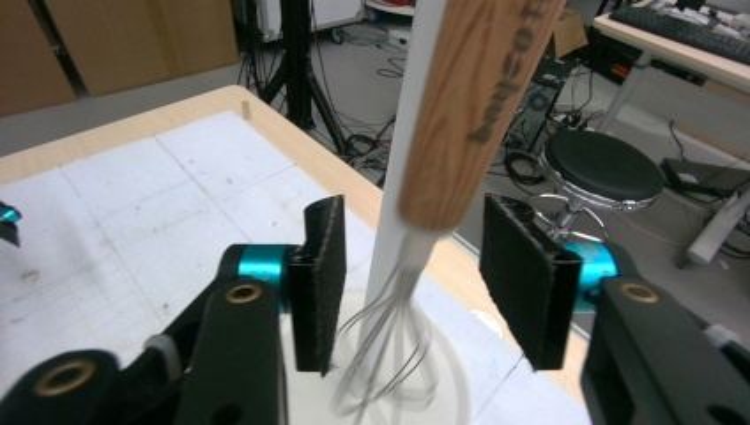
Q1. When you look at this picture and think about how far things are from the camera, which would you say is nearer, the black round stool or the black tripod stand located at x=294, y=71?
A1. the black round stool

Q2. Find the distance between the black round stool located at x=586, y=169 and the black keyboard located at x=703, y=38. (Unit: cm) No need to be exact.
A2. 67 cm

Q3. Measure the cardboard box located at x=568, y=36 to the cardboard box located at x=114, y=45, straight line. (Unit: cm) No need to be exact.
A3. 249 cm

